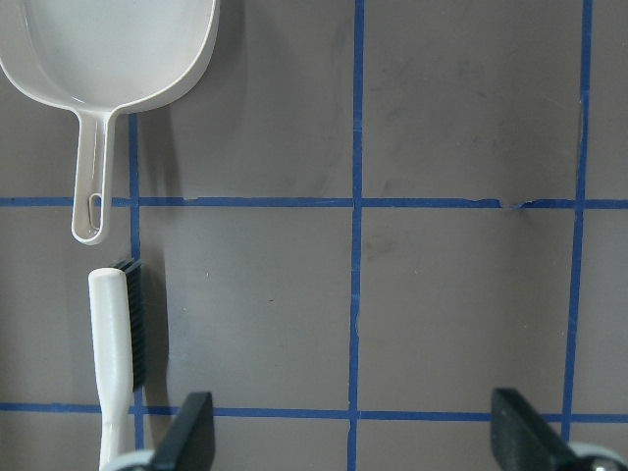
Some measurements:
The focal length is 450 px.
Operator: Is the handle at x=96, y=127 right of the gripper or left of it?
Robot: Left.
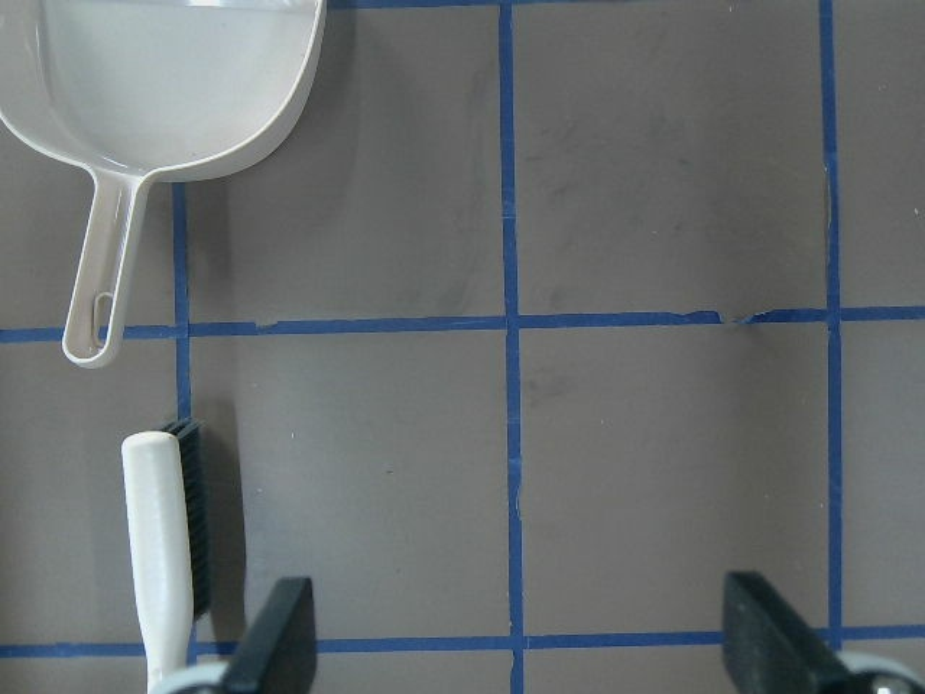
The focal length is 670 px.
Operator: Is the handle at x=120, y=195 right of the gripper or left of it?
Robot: Left.
